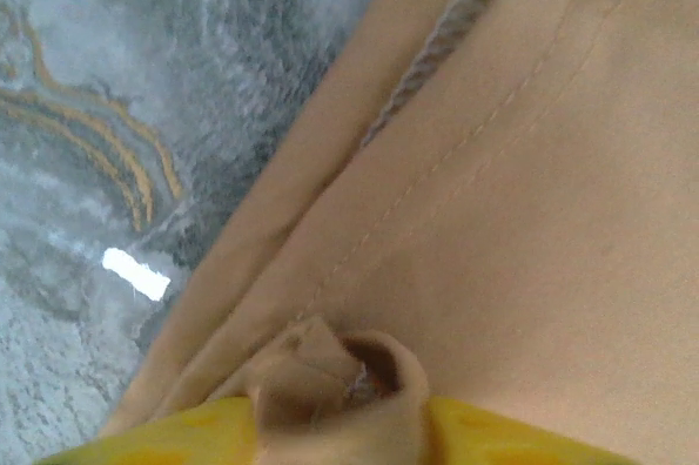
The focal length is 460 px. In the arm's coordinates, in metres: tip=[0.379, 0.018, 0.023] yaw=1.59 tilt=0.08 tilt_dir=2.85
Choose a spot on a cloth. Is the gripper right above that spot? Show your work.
Cloth: at (509, 230)
Going straight down, the gripper lands at: (335, 423)
Gap right in the picture ≈ 0.031 m
Gap up in the picture ≈ 0.039 m
Picture right, in the arm's axes = (cos(yaw), sin(yaw)) = (cos(1.59), sin(1.59)) = (-0.019, 1.000)
Picture up, in the arm's axes = (-sin(yaw), cos(yaw)) = (-1.000, -0.019)
Move = gap right × picture right + gap up × picture up = 0.031 × (-0.019, 1.000) + 0.039 × (-1.000, -0.019) = (-0.040, 0.030) m
New position = tip + move = (0.379, 0.018) + (-0.040, 0.030) = (0.339, 0.048) m
Distance to move = √((-0.040)² + 0.030²) = 0.050 m
Lined up (within 0.02 m)? 0.050 ≥ 0.02, so no
